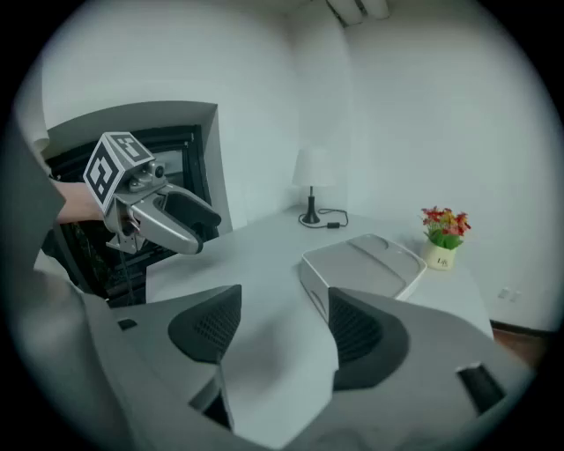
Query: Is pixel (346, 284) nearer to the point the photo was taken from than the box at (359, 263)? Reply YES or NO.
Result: YES
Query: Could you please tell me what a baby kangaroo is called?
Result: A joey
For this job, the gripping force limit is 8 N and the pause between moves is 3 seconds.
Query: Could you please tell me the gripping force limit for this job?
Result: 8 N
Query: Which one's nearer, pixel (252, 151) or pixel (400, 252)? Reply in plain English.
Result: Looking at pixel (252, 151) and pixel (400, 252), the camera sits closer to pixel (400, 252).
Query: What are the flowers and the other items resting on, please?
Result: They are resting on a smooth white table.
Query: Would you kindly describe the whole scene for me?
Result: A white table stands in a pale-walled room, holding a lamp, a light grey bin and a pot of red and yellow flowers. A second gripper with a black-and-white marker cube is held out at the left, near a dark window. The jaws of the camera's own gripper fill the lower part of the view.
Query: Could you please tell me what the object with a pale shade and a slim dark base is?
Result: It is a small table lamp with a dark stand and a white shade.
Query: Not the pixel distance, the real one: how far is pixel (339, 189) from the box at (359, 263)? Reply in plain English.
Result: Going straight from pixel (339, 189) to the box at (359, 263) covers 65.7 cm.
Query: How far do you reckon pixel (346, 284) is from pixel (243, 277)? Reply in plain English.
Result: Taking depth into account, pixel (346, 284) and pixel (243, 277) are 27.3 cm apart.
